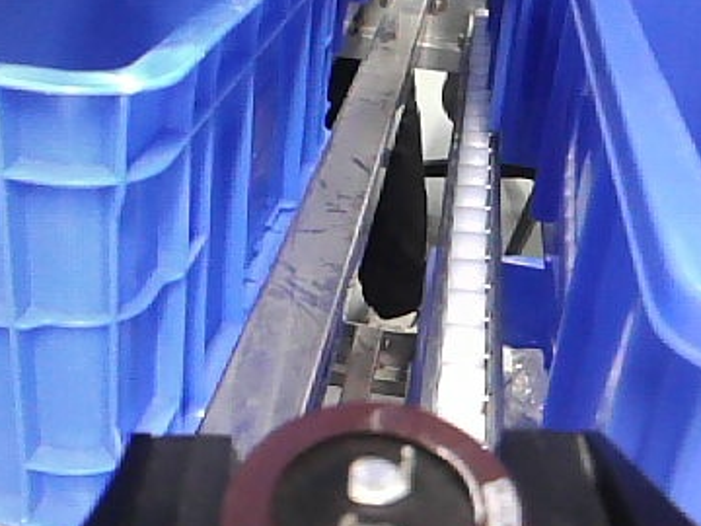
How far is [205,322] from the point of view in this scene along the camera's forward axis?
0.391m

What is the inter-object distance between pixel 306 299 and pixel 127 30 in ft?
0.935

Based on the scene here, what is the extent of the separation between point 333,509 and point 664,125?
20.8 cm

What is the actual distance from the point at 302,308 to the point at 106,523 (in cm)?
36.1

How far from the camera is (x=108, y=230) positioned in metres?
0.281

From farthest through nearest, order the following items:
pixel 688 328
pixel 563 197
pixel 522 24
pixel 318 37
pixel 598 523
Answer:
pixel 522 24, pixel 318 37, pixel 563 197, pixel 688 328, pixel 598 523

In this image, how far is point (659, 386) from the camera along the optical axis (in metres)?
0.234

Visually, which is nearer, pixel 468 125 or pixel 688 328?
pixel 688 328

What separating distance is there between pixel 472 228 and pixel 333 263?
0.149 metres

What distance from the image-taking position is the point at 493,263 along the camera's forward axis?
0.573m

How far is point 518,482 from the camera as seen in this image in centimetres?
10.3

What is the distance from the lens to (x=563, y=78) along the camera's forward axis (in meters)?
0.494

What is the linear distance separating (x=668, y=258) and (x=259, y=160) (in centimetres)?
26.3

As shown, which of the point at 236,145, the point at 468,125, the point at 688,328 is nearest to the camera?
the point at 688,328

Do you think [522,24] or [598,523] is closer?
[598,523]

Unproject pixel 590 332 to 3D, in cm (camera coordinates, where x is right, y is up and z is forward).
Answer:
(8.2, -2.3, 33.7)

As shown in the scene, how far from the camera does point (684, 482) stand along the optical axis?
22.3cm

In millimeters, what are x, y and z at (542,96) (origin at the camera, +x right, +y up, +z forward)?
(126, 109, 645)

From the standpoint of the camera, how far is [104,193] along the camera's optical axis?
27.5 cm

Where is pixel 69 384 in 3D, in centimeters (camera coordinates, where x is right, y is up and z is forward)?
(-8.7, -3.8, 31.1)

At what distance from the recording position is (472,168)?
697 mm

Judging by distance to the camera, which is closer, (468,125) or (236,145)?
(236,145)

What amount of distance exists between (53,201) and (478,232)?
373 millimetres
